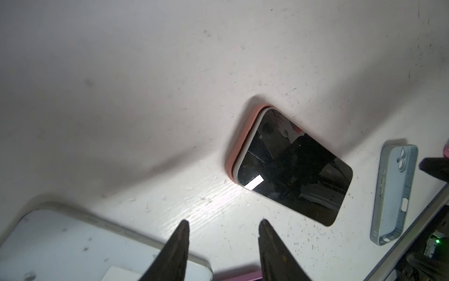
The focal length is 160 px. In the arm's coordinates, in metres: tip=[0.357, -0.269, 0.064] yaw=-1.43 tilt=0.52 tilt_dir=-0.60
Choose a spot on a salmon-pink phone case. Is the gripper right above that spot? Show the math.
Salmon-pink phone case: pixel (236, 150)
Where the gripper would land: (201, 193)
Error right in the picture ~ 0.031 m
Error up in the picture ~ 0.034 m
Picture right, in the arm's axes = (cos(yaw), sin(yaw)) = (cos(-1.43), sin(-1.43)) = (0.140, -0.990)
Picture up, in the arm's axes = (-sin(yaw), cos(yaw)) = (0.990, 0.140)
Move = error right * picture right + error up * picture up = 0.031 * (0.140, -0.990) + 0.034 * (0.990, 0.140) = (0.038, -0.026) m
New position = tip + move = (0.357, -0.269) + (0.038, -0.026) = (0.395, -0.295) m
Length of the move = sqrt(0.038**2 + (-0.026)**2) = 0.046 m
Lined up (within 0.02 m)? 0.046 >= 0.02, so no
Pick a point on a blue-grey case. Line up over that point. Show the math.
Blue-grey case: pixel (398, 156)
Where the gripper would land: (201, 193)
Error right in the picture ~ 0.306 m
Error up in the picture ~ 0.007 m
Picture right, in the arm's axes = (cos(yaw), sin(yaw)) = (cos(-1.43), sin(-1.43)) = (0.140, -0.990)
Picture up, in the arm's axes = (-sin(yaw), cos(yaw)) = (0.990, 0.140)
Move = error right * picture right + error up * picture up = 0.306 * (0.140, -0.990) + 0.007 * (0.990, 0.140) = (0.050, -0.302) m
New position = tip + move = (0.357, -0.269) + (0.050, -0.302) = (0.407, -0.571) m
Length of the move = sqrt(0.050**2 + (-0.302)**2) = 0.306 m
Lined up before moving (within 0.02 m)? 0.306 >= 0.02, so no
